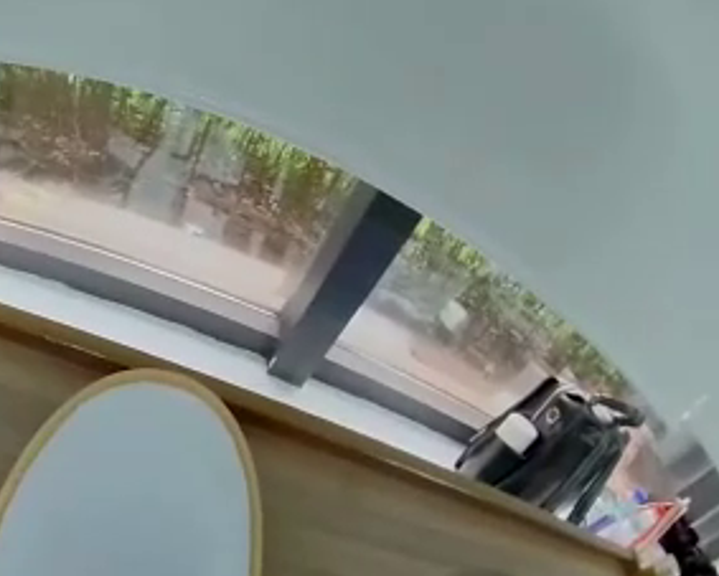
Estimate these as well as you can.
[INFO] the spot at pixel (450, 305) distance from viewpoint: 97.8 cm
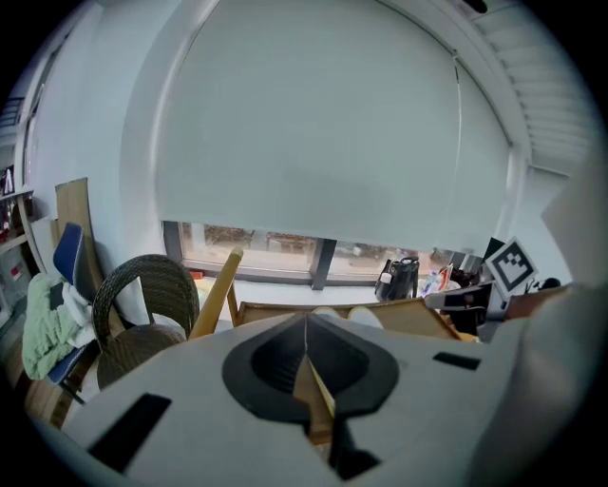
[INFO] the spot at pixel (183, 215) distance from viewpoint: 54.5 cm
